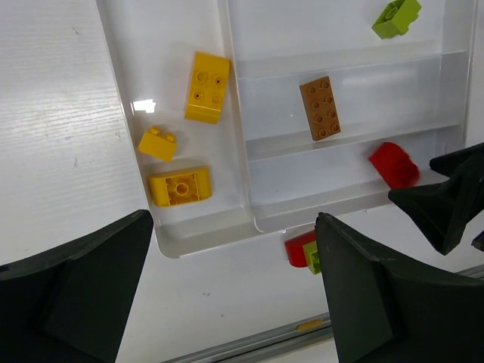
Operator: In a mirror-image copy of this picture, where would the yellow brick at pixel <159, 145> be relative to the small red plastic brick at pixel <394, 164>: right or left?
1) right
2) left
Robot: 1) right
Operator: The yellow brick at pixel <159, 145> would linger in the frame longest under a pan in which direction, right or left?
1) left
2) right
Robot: 1) left
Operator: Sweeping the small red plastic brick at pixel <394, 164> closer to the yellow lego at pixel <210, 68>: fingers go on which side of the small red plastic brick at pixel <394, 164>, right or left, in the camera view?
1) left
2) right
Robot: 2) right
